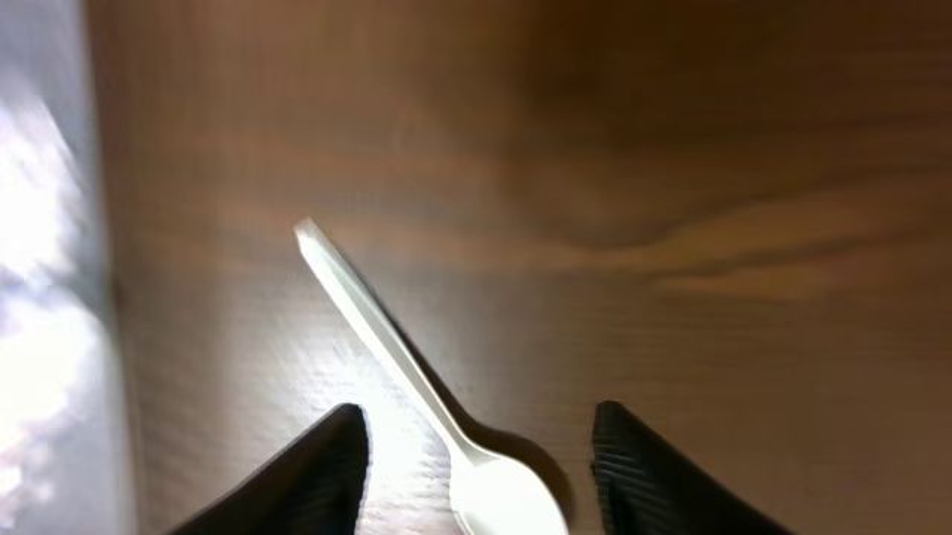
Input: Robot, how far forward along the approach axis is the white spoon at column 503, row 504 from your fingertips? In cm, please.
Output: 6.9cm
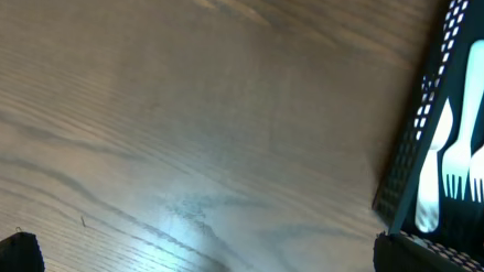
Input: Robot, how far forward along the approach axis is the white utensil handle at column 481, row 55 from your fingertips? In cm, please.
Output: 28.0cm
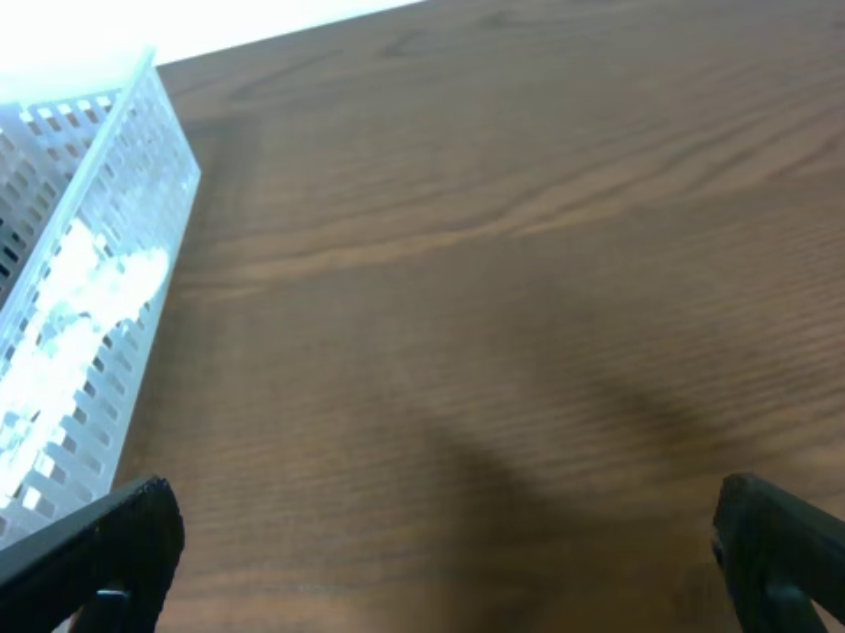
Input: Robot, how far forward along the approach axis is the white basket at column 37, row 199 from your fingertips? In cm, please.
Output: 31.2cm
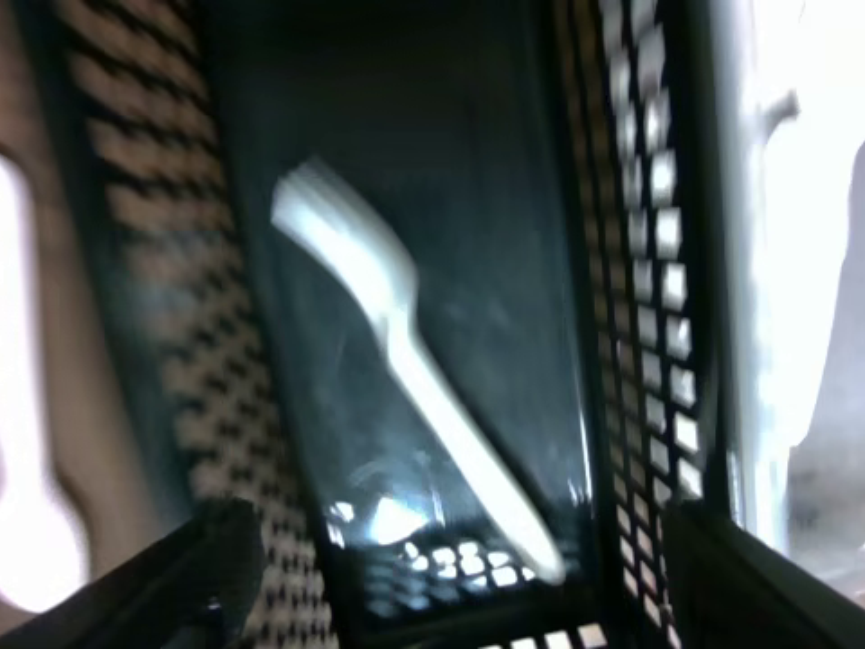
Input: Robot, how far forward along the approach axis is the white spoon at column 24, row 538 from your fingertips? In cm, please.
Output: 7.4cm
